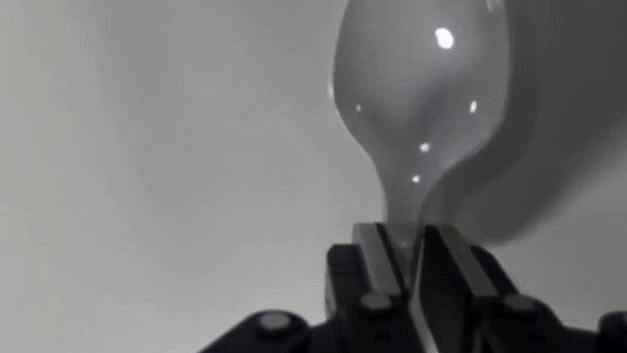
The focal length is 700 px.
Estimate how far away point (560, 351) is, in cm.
11.2
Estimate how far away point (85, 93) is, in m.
0.195
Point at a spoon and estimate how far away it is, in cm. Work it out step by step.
Location: (421, 63)
Opposite edges: (332, 80), (506, 108)
Apparent span = sqrt((506 - 332)^2 + (108 - 80)^2) = 176 px
True span: about 4.0 cm
Depth = focal length * true span / apparent span = 700 * 4.0 / 176 = 15.9 cm
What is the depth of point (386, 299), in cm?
12.5
